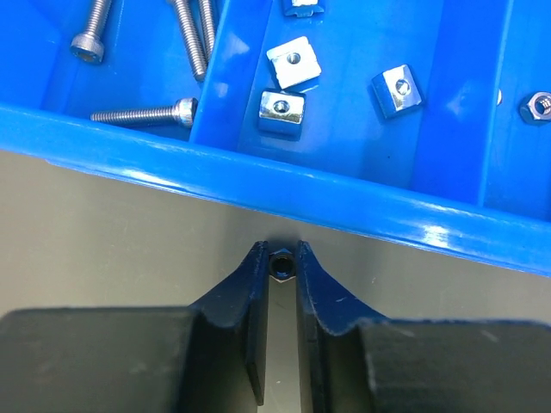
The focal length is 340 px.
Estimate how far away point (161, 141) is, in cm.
8.9
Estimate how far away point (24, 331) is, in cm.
3.3
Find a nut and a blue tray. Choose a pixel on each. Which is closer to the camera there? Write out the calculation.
Nut: at (535, 107), depth: about 14.8 cm
Blue tray: at (450, 176), depth: about 11.6 cm
Compare the depths: 11.6 < 14.8
Answer: blue tray
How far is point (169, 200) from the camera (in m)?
0.15
